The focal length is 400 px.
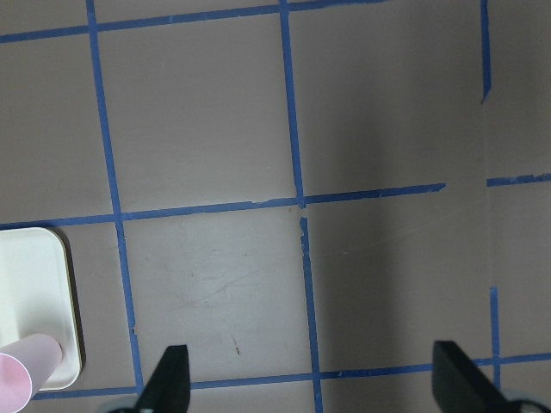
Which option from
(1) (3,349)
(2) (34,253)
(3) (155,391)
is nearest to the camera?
(3) (155,391)

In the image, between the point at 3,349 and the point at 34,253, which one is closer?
the point at 3,349

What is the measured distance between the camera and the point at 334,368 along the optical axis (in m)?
0.539

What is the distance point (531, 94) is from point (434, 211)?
0.614 feet

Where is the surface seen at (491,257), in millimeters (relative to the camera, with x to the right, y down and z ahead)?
(277, 65, 519)

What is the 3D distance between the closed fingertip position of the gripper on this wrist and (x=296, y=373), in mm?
416

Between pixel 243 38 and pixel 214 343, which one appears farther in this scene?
pixel 214 343

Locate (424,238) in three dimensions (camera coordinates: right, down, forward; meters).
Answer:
(0.191, 0.040, 0.518)

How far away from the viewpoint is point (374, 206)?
51.5 centimetres

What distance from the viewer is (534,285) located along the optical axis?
1.710ft

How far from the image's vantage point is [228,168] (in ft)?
1.689

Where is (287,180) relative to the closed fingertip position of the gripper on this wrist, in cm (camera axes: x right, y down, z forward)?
(-0.1, -9.3, 35.4)

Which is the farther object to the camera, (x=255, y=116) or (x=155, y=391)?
(x=255, y=116)

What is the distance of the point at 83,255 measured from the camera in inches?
20.89

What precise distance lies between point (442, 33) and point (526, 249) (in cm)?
29.6

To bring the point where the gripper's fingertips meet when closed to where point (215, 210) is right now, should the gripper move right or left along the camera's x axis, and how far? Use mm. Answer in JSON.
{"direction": "left", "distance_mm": 94}

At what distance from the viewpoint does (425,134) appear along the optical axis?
19.86 inches

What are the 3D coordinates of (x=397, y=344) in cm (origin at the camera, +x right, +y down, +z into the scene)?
(15.9, 18.3, 53.4)

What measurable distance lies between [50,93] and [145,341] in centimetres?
34.8

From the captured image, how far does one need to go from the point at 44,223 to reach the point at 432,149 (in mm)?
514

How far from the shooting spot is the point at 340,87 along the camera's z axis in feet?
1.644

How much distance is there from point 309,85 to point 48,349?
476 mm

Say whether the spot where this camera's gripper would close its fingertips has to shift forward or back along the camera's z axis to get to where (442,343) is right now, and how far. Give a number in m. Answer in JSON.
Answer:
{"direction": "back", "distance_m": 0.019}

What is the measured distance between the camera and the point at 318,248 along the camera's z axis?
523 mm

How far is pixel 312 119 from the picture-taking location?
50.6cm

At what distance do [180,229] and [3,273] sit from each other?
0.810 feet

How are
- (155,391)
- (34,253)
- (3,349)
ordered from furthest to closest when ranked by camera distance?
(34,253)
(3,349)
(155,391)
